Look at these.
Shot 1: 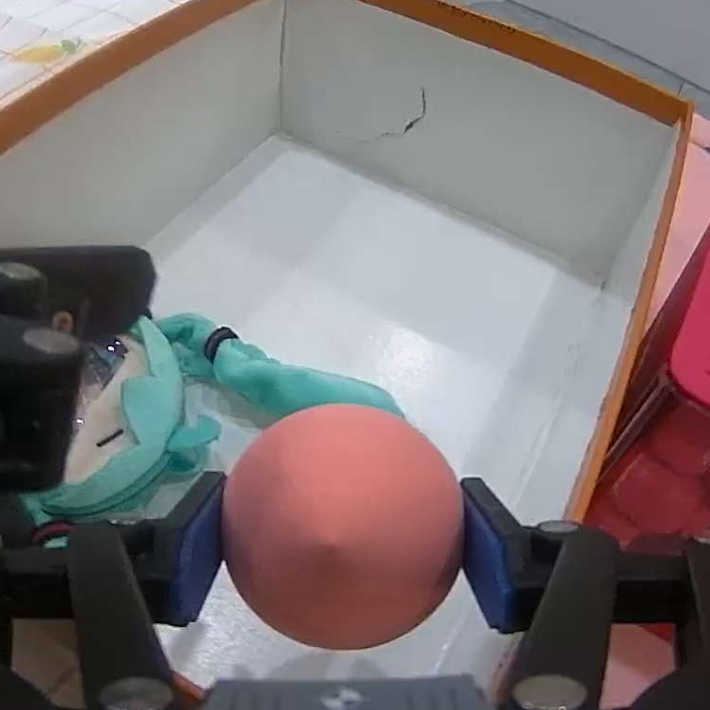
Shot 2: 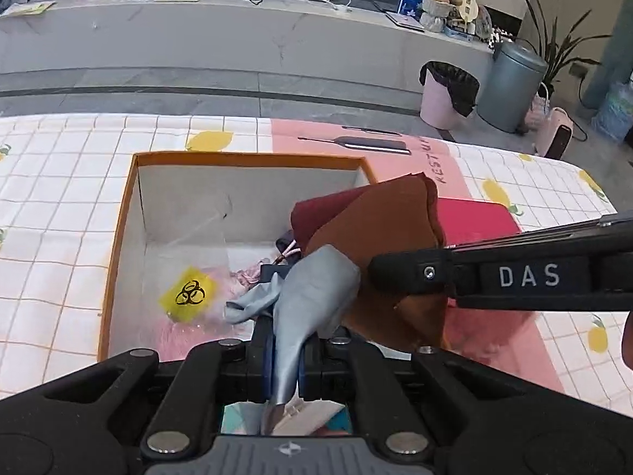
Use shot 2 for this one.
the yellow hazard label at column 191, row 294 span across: 5.0 cm
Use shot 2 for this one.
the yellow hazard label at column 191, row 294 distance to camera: 33.2 cm
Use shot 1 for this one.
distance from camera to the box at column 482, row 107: 32.2 cm
